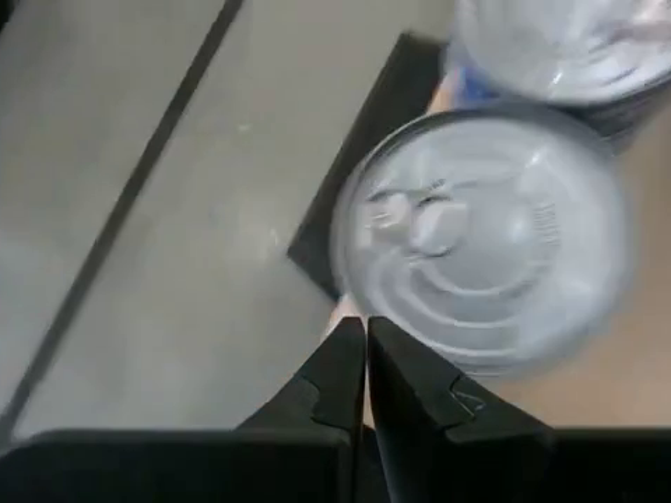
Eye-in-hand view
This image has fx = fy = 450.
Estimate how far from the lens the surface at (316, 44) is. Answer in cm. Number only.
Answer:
140.8
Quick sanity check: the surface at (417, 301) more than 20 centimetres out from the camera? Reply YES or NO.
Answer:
NO
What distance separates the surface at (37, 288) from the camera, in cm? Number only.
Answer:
151.1
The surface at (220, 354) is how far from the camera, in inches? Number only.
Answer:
49.7
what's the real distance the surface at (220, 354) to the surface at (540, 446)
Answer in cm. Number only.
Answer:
130.3
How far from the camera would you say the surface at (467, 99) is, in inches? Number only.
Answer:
6.6
